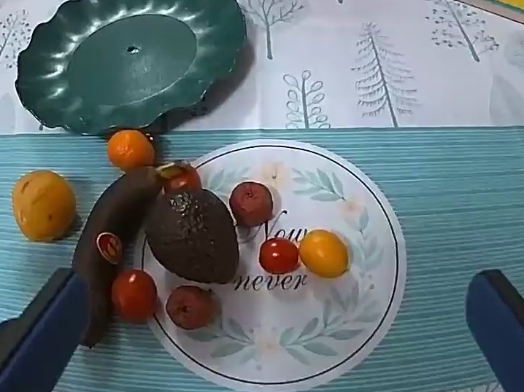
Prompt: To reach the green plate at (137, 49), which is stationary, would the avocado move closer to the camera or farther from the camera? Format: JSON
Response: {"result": "farther"}

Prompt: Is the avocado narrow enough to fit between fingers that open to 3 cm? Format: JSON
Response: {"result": false}

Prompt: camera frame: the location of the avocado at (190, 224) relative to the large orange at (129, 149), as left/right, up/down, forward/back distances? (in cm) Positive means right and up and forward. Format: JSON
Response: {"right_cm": 5.9, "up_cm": -4.8, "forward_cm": -5.3}

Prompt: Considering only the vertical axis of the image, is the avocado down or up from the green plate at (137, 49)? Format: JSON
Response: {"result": "down"}

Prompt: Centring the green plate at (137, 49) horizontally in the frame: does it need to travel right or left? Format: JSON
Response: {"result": "right"}

